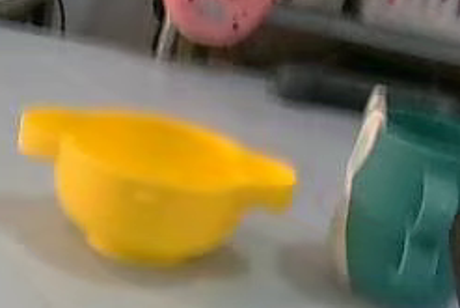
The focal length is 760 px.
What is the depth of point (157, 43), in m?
0.89
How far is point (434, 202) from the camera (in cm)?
33.8
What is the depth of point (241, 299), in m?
0.37
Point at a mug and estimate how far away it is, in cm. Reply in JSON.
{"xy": [425, 200], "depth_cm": 34.0}
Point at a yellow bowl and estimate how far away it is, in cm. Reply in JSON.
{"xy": [153, 182], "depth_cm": 34.1}
